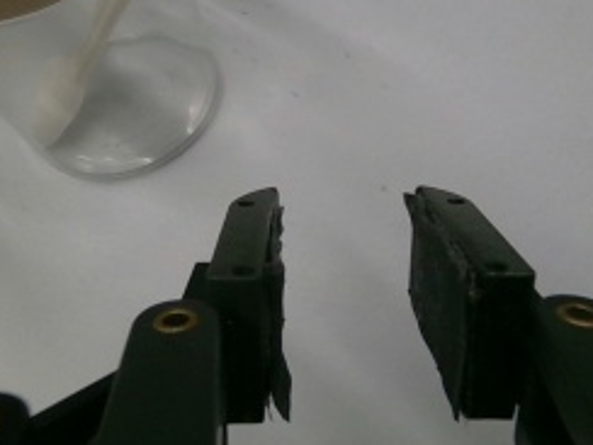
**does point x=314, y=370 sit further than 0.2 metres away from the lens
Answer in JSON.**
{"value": false}

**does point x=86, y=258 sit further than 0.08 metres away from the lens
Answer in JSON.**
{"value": true}

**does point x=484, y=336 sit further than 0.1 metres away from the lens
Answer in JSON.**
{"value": false}

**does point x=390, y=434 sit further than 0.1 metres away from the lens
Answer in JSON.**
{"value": true}

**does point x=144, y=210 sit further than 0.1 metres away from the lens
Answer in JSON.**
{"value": true}

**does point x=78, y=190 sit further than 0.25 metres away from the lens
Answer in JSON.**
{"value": false}

